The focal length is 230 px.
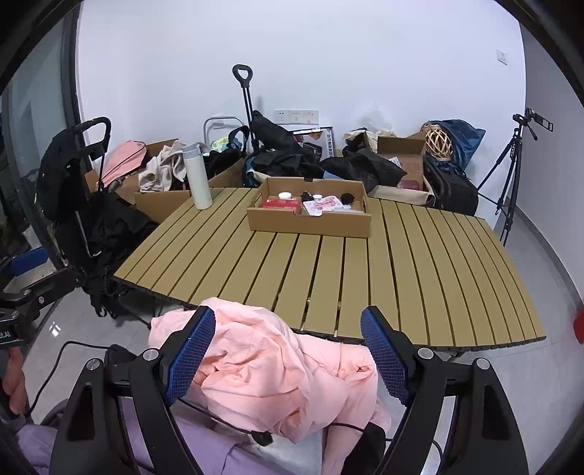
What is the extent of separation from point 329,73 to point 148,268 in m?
1.165

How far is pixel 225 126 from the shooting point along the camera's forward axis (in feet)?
3.862

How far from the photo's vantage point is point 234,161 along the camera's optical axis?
1039 millimetres

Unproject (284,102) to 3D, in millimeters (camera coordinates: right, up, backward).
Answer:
(-22, 789, -1037)

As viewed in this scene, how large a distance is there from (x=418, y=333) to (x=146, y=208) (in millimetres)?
1141

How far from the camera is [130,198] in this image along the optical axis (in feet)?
3.280

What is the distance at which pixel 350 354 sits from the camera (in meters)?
0.319

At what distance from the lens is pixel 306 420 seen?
0.170 meters

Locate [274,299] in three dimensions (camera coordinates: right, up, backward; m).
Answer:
(-0.027, -0.097, -0.413)

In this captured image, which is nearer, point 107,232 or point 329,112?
point 107,232

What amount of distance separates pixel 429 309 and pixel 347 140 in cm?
88.6

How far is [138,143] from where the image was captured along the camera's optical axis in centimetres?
113.8

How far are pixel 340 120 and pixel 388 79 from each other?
0.361 m

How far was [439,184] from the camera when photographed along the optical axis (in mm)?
662

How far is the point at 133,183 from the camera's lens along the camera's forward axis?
3.359 feet

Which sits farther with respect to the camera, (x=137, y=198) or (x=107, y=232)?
(x=137, y=198)

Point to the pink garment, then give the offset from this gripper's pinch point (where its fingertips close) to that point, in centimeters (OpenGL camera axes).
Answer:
(270,369), offset (-1.9, -8.2, -6.6)

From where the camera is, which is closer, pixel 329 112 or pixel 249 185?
pixel 249 185
